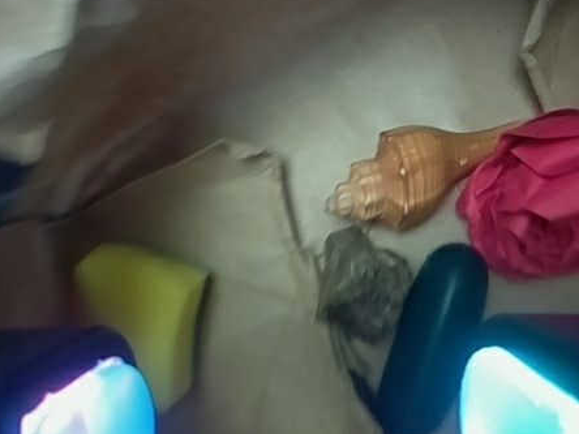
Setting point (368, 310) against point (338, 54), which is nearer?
point (368, 310)

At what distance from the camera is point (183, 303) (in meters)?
0.159

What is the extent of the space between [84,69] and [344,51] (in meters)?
0.108

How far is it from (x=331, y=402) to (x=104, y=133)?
13.6 cm

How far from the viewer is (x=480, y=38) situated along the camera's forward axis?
0.165 meters

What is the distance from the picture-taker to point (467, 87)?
0.166 m

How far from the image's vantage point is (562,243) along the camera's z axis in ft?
0.431

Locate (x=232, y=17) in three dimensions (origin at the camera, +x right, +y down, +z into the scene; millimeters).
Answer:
(-21, -72, 153)

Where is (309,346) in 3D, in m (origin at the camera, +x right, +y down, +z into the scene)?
(0.008, 0.051, 0.169)

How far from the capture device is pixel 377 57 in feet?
0.562

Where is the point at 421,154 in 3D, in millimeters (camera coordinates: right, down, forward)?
(44, -21, 142)

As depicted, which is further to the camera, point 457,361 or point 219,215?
point 219,215

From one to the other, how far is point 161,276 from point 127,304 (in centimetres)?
1.6

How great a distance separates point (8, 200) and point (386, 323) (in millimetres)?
117

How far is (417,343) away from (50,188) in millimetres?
145

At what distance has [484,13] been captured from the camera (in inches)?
6.47

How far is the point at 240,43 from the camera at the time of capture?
165mm

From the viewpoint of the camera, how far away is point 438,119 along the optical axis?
0.548ft

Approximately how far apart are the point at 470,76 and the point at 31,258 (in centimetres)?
17.8

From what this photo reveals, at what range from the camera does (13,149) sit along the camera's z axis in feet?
0.305

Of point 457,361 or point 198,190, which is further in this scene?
point 198,190
